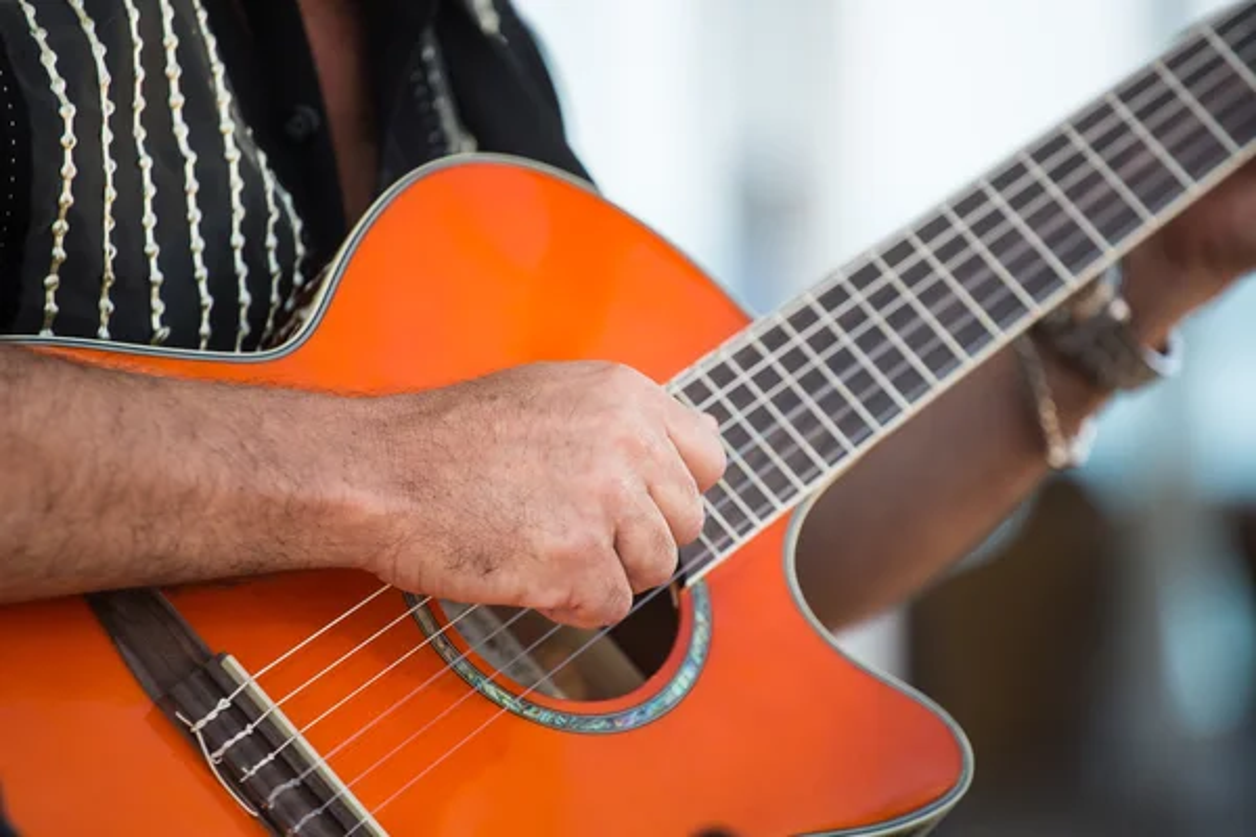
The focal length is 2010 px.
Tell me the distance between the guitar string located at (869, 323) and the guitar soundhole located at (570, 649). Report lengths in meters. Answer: 0.18 m
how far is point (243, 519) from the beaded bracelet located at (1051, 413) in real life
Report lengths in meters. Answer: 0.44 m
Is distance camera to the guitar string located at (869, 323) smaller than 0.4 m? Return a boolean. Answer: False
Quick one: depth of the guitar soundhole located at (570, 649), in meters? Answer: 0.73 m
